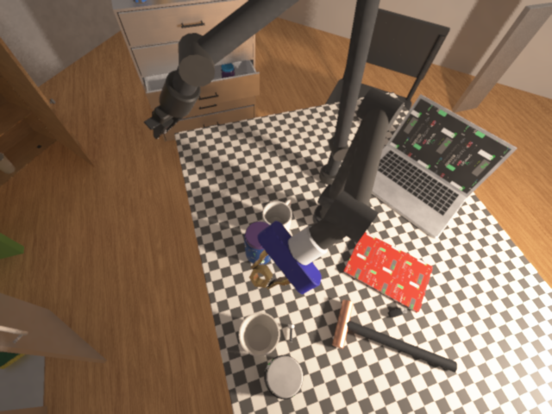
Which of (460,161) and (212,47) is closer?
(212,47)

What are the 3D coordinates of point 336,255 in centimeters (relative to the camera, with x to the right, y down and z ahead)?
(17.2, 13.8, 82.1)

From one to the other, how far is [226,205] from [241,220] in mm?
69

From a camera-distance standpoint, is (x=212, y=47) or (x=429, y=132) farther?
(x=429, y=132)

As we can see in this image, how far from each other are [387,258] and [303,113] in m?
0.625

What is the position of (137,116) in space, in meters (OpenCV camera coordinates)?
(-1.005, -0.655, 2.104)

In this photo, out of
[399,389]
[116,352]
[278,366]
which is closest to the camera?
[278,366]

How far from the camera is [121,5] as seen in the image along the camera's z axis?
1308 mm

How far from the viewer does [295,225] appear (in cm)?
86.4

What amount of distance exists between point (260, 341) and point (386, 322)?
322mm

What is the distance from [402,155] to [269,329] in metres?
0.732

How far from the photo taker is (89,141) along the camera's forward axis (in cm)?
195.9

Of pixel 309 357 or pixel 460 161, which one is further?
pixel 460 161

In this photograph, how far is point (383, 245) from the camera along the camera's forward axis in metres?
0.832

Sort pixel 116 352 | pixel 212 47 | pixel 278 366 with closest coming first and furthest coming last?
1. pixel 212 47
2. pixel 278 366
3. pixel 116 352

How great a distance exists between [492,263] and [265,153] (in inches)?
30.13

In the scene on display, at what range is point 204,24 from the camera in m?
1.424

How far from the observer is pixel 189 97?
499 millimetres

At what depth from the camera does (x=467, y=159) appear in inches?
35.38

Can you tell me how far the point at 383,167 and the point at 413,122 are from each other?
0.175 meters

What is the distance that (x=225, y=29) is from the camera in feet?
1.364

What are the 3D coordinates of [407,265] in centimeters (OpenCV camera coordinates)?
(36.5, 16.2, 80.5)

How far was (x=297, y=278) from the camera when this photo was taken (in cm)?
52.1
